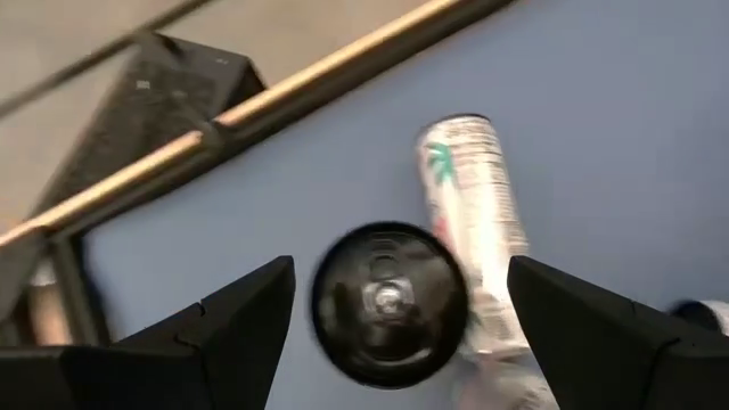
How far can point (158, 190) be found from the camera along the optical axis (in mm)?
319

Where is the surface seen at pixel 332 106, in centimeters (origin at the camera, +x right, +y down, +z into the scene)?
(-3.2, -9.0, 33.1)

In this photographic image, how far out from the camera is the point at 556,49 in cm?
32.3

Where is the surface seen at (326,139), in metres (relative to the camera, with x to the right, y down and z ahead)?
(-0.036, -0.059, 0.322)

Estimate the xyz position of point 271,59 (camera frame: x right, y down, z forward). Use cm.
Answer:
(-38.8, -59.3, 148.0)

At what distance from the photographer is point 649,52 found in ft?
1.024

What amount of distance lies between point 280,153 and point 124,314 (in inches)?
7.15

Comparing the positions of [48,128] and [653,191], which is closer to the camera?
[653,191]

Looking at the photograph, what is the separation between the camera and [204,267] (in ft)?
0.981

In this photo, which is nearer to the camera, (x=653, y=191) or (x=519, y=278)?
(x=519, y=278)

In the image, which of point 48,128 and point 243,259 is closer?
point 243,259

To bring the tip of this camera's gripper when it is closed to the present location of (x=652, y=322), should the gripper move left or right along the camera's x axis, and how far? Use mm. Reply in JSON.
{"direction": "right", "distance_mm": 40}

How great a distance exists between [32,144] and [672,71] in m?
2.001

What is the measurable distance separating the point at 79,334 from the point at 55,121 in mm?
1682

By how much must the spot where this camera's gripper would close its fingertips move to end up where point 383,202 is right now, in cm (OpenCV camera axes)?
(0.2, -2.3, 18.9)

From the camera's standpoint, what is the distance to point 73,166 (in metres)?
0.715

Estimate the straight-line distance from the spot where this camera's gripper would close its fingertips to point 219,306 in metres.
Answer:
0.054

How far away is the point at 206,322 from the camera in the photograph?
0.216ft

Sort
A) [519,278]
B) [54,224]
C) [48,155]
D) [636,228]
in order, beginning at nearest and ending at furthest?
[519,278] < [636,228] < [54,224] < [48,155]

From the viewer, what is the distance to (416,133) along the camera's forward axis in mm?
314

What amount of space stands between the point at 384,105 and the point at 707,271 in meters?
0.271

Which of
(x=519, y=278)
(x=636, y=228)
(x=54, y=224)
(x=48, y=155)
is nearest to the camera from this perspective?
(x=519, y=278)

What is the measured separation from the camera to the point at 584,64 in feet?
1.035

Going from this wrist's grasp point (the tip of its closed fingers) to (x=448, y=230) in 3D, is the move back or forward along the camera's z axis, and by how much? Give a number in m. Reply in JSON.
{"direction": "forward", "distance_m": 0.128}

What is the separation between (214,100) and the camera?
69.5cm

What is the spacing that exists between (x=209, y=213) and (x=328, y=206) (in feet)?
0.341

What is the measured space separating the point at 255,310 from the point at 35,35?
2.315m
